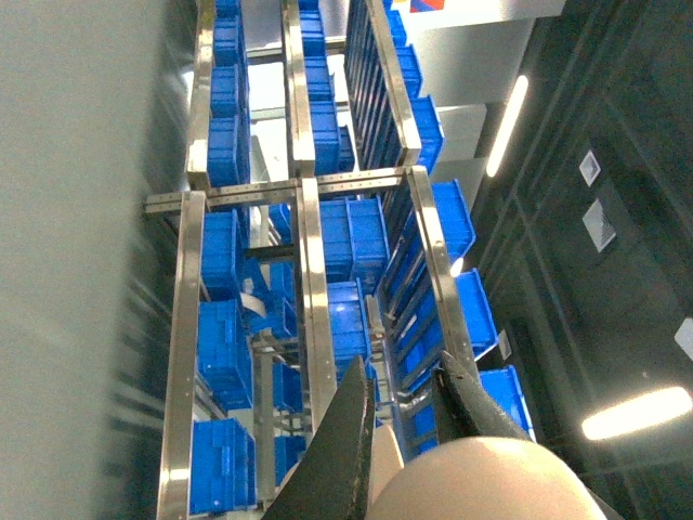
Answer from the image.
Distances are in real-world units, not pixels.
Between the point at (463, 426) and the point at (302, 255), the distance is 1.84 meters.
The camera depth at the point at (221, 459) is 1.64 meters.
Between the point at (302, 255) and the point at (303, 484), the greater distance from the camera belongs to the point at (302, 255).
